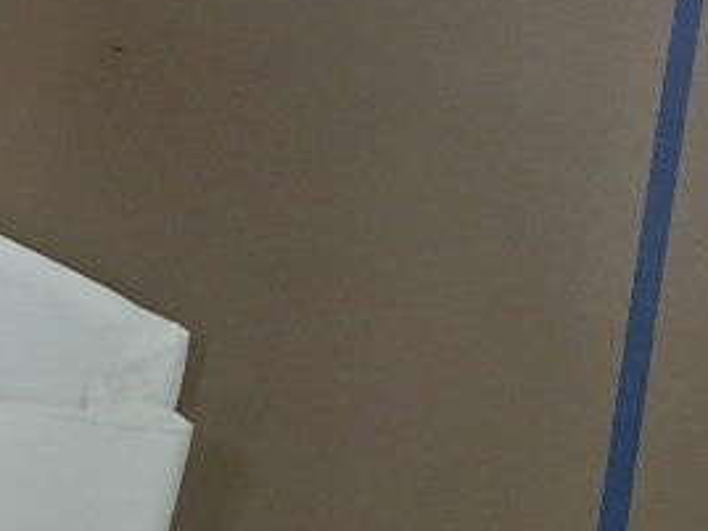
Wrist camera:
Guess how far pixel (524, 257) is from the lens. I need it in cm. Leave out the unit.
45.3
Please tell me the depth of pixel (674, 231) as seen from the camera. I need it in cm. Leave out the unit.
45.3
How far into the scene is pixel (162, 88), counting from the camera in cm? Leave out the unit.
48.0
